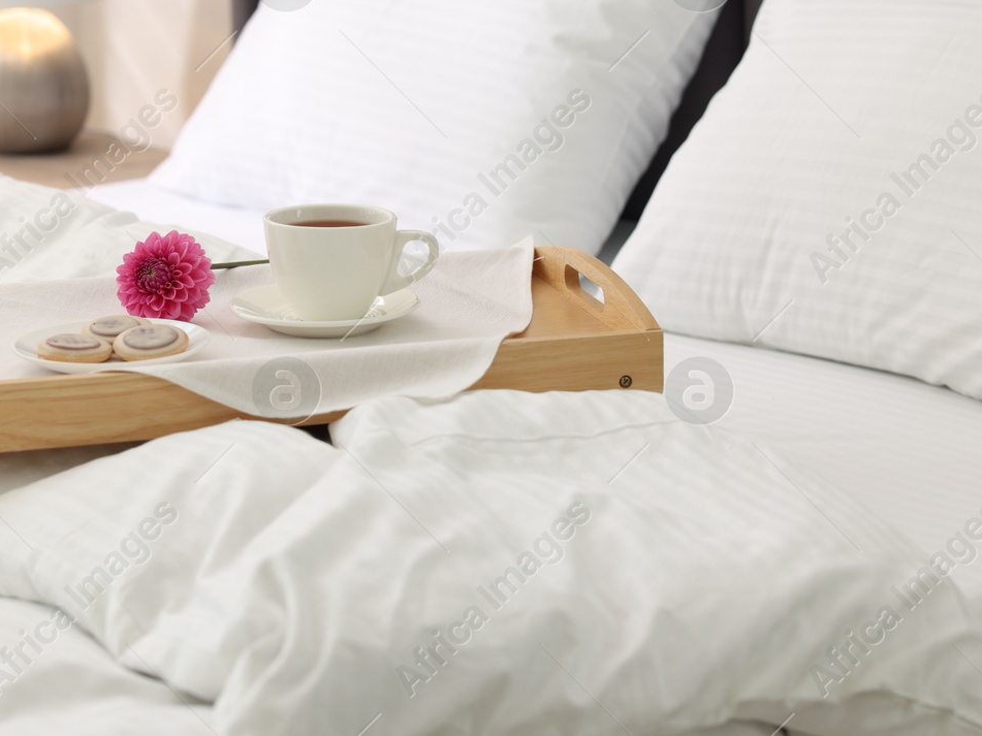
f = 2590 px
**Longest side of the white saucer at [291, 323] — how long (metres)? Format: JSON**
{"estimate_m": 0.12}

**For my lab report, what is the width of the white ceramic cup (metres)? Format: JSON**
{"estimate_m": 0.08}

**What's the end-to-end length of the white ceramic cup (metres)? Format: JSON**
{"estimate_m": 0.12}

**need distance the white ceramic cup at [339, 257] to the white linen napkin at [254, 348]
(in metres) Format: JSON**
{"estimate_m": 0.08}

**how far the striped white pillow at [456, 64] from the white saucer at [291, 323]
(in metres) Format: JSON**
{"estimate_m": 0.70}

